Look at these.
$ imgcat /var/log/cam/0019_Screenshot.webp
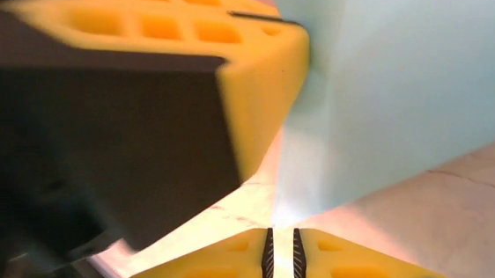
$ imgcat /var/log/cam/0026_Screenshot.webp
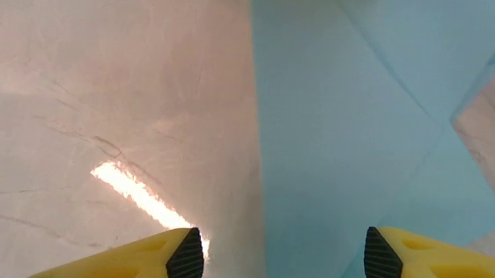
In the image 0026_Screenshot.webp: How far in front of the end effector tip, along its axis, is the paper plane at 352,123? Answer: 4.0 centimetres
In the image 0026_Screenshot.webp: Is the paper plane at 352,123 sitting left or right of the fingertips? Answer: right
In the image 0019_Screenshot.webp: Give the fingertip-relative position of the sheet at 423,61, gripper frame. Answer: 3.3 centimetres to the right, 4.8 centimetres up, 1.1 centimetres forward
